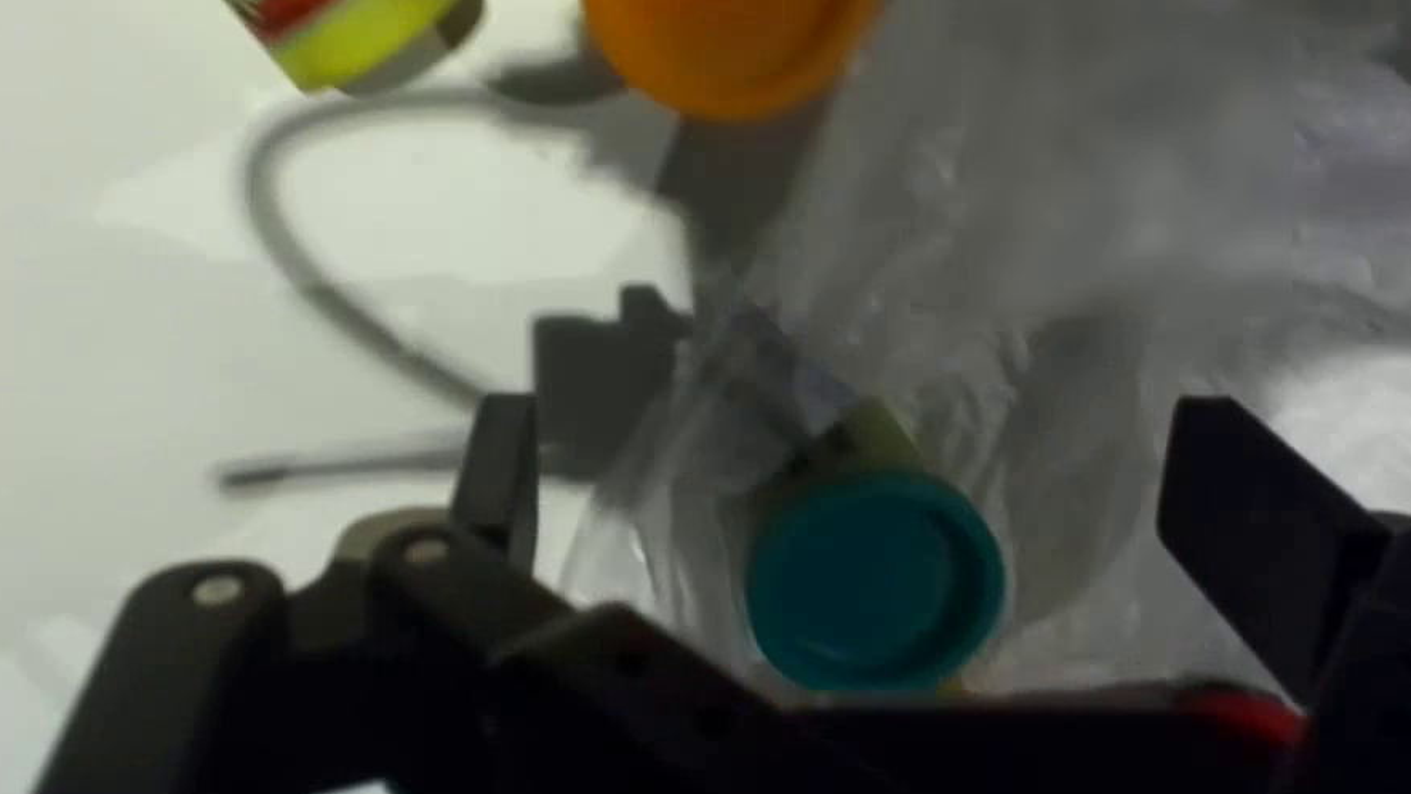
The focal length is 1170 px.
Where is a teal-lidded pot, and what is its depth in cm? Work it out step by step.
Pixel: (874, 565)
Opposite edges: (778, 479), (953, 676)
Apparent size = sqrt((953 - 778)^2 + (676 - 479)^2) = 264 px
Real size ≈ 5.5 cm
Distance = focal length * real size / apparent size = 1170 * 5.5 / 264 = 24.4 cm
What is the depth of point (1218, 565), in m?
0.14
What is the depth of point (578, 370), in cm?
27.7
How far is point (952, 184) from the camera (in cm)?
23.3
